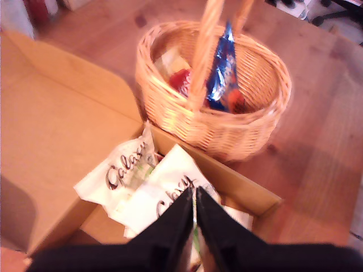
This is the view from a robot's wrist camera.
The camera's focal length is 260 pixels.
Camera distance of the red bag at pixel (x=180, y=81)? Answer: approx. 0.373m
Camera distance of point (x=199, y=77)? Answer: approx. 0.256m
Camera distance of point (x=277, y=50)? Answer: approx. 0.578m
